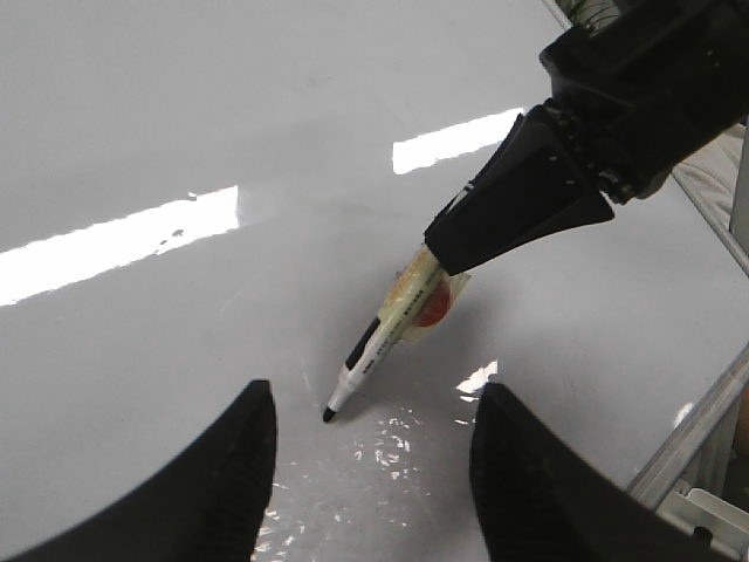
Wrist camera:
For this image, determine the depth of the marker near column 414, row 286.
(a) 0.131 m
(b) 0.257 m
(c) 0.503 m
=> b
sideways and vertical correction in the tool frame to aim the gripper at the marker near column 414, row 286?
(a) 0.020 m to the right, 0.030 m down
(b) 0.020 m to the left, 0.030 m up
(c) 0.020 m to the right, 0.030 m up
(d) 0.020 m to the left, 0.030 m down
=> a
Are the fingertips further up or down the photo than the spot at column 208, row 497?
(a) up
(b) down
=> a
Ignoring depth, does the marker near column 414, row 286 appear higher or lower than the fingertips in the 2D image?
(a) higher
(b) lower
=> a
